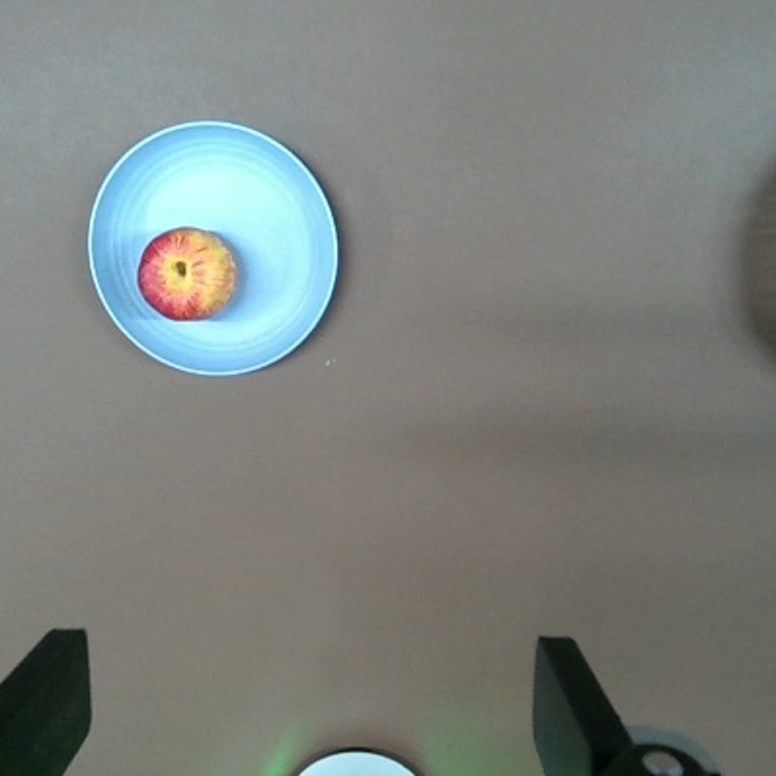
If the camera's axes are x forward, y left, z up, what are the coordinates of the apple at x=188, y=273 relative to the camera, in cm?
(56.5, 12.9, 9.0)
